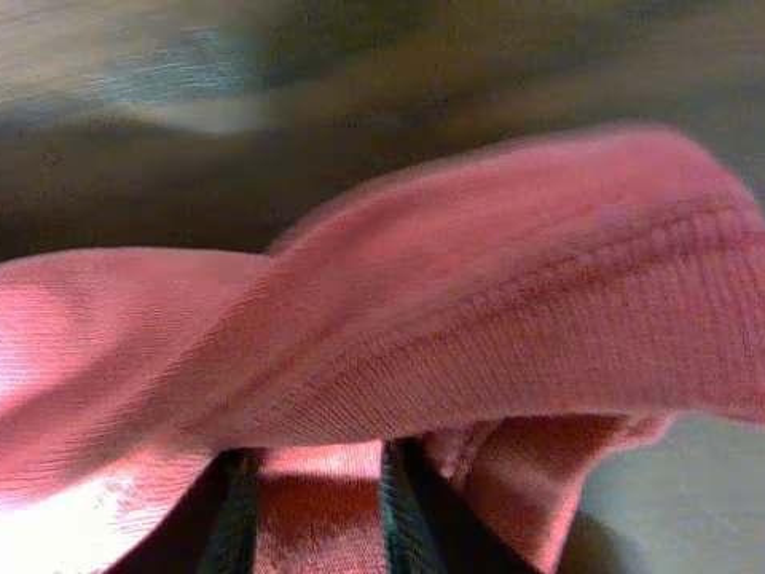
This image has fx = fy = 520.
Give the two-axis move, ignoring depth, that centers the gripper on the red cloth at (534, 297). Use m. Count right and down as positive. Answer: (0.031, -0.039)
